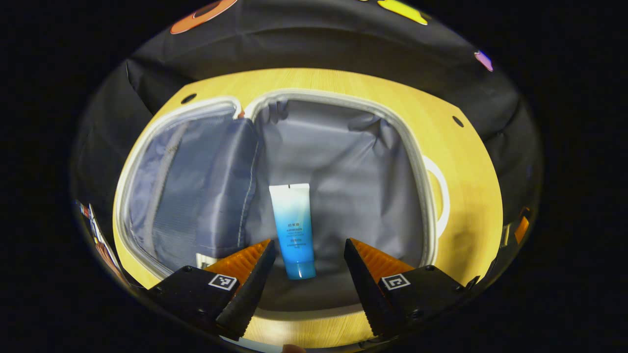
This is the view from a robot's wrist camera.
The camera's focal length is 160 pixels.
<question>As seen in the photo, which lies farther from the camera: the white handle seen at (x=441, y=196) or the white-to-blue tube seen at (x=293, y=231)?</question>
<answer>the white handle</answer>
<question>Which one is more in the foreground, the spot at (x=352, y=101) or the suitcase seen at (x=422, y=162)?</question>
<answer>the suitcase seen at (x=422, y=162)</answer>
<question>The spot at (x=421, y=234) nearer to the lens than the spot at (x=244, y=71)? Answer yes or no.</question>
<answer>yes</answer>
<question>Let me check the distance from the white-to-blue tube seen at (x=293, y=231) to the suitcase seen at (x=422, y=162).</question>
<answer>about 0.162 m</answer>
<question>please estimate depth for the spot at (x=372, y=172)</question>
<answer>about 0.202 m</answer>
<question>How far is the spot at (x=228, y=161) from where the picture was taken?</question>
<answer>about 0.124 m</answer>
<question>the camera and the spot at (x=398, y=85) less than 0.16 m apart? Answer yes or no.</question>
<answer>no</answer>
